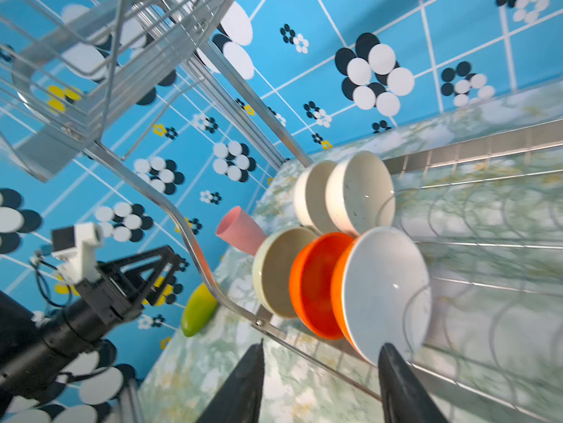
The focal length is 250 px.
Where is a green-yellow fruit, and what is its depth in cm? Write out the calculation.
Location: (200, 306)
Endpoints: (186, 305), (211, 318)
Apparent size = √((211 − 186)² + (318 − 305)²) = 28 px
True size ≈ 6.1 cm
Distance = focal length × true size ÷ apparent size = 250 × 6.1 ÷ 28 = 54.5 cm
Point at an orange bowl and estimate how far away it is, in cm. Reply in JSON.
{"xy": [316, 260], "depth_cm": 26.6}
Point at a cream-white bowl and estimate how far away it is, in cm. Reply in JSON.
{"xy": [311, 185], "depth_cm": 35.1}
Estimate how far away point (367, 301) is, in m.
0.222
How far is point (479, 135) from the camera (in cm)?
39.2
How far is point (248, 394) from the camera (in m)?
0.083
